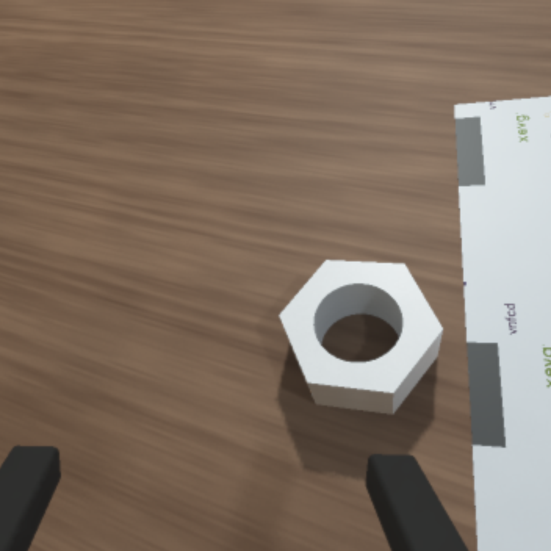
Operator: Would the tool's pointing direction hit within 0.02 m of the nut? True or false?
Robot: False
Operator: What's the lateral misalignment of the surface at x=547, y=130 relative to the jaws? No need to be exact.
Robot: Right by 0.11 m
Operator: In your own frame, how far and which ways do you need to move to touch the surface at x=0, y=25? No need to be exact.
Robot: Left by 0.12 m, up by 0.11 m and forward by 0.25 m
